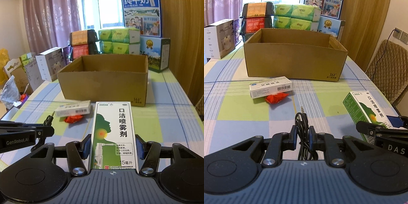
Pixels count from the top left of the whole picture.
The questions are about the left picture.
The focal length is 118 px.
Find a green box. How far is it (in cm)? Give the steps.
Position in the image: (113, 133)
Endpoints: (91, 135), (134, 136)
Size in pixels = sqrt((134 - 91)**2 + (136 - 135)**2) = 43 px
True size ~ 4.9 cm
Distance = focal length * true size / size in pixels = 118 * 4.9 / 43 = 13.4 cm
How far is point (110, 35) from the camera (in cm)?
58.6
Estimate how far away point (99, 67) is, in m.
0.57
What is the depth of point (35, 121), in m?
0.39
